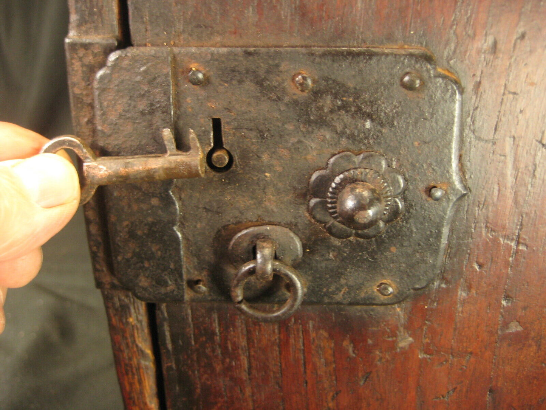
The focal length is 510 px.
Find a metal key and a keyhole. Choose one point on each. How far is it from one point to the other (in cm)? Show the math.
Metal key: at (132, 163), depth ≈ 15.0 cm
Keyhole: at (218, 150), depth ≈ 16.4 cm
Offset across the image ≈ 2.5 cm
Depth offset = 16.4 − 15.0 = 1.4 cm
Total distance = √(offset across the image² + depth offset²) = √(2.5² + 1.4²) = 2.9 cm
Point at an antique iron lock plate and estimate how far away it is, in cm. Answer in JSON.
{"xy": [285, 167], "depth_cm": 16.4}
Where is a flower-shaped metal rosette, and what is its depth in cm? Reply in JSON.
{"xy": [356, 194], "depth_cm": 15.4}
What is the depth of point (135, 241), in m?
0.170
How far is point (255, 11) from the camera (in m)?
0.162
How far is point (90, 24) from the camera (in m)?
0.160
